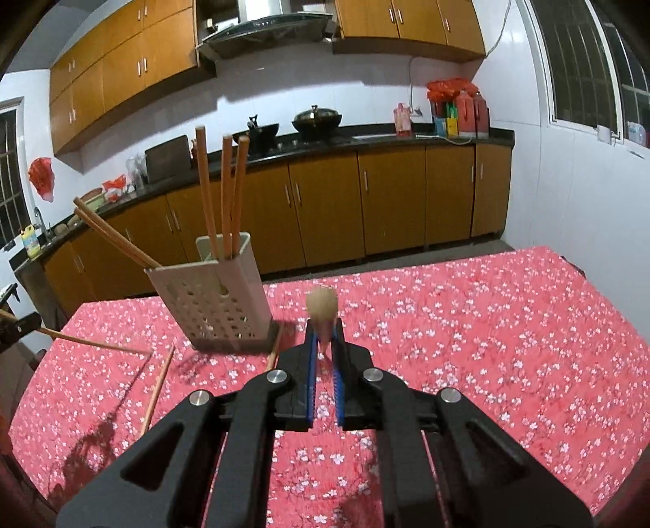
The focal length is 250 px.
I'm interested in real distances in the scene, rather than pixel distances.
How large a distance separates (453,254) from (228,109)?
1916 millimetres

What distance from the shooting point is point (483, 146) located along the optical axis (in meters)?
1.245

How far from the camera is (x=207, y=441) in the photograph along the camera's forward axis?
0.172 feet

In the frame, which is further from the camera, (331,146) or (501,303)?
(331,146)

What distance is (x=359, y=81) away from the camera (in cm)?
148.4

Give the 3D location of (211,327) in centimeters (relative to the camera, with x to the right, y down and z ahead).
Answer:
(-14.5, 8.1, 28.9)

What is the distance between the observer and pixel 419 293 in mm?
365

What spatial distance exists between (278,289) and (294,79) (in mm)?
1718

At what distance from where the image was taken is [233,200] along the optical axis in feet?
0.623

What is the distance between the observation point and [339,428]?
0.205 metres

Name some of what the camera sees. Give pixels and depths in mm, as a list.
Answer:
- chopstick (321, 304): 100 mm

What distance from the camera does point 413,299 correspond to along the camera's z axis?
1.172 feet

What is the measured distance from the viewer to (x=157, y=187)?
4.324 ft

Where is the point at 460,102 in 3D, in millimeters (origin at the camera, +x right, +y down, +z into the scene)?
(943, -1124, 1291)

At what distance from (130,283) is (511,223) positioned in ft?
9.513

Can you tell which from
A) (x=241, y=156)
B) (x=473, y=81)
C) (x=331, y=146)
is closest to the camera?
(x=241, y=156)

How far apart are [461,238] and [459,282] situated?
4.687 feet

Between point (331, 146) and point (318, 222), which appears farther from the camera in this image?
point (318, 222)
